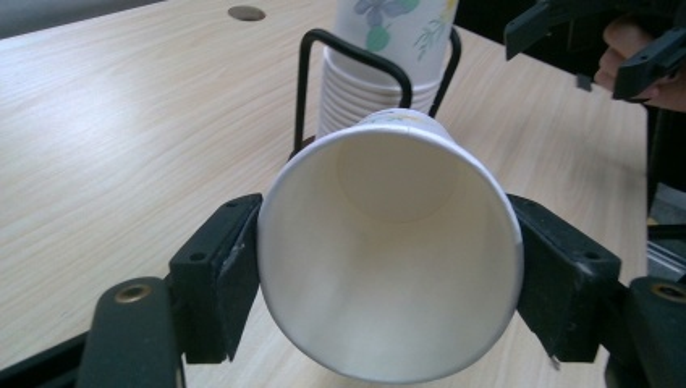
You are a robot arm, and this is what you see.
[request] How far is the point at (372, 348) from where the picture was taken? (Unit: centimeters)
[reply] around 9.0 cm
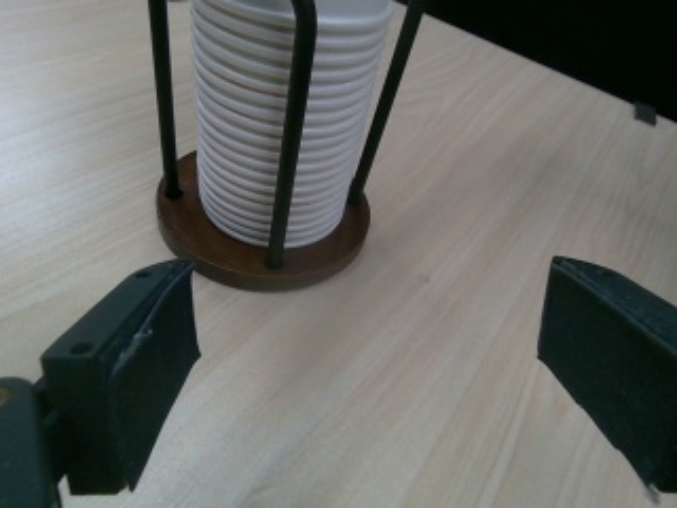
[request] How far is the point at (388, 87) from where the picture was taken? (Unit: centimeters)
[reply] around 19.8 cm
